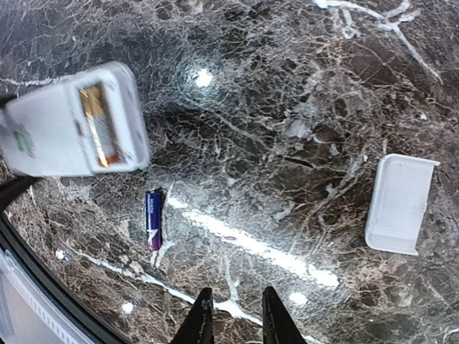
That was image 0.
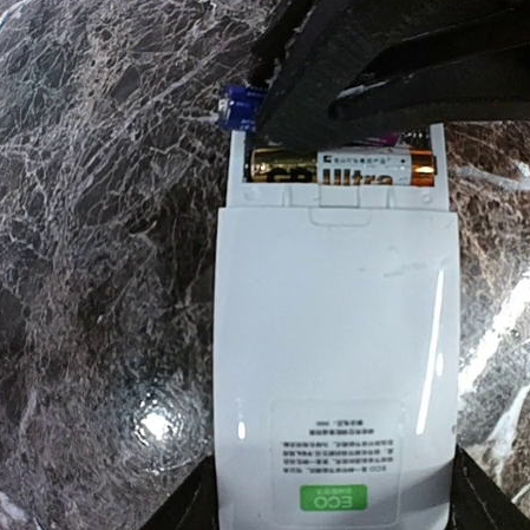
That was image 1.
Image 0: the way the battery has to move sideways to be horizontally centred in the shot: right.
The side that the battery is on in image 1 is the right.
